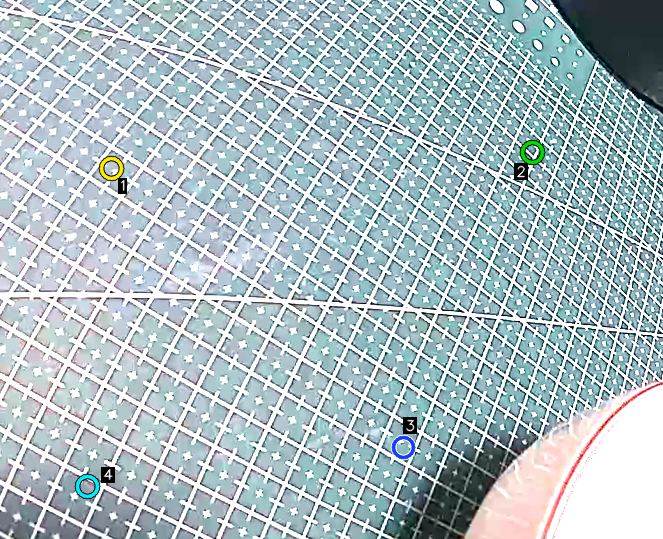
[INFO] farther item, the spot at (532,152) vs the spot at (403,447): The spot at (532,152).
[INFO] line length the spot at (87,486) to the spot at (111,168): 7.3 centimeters.
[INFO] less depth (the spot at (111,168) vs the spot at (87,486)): The spot at (87,486).
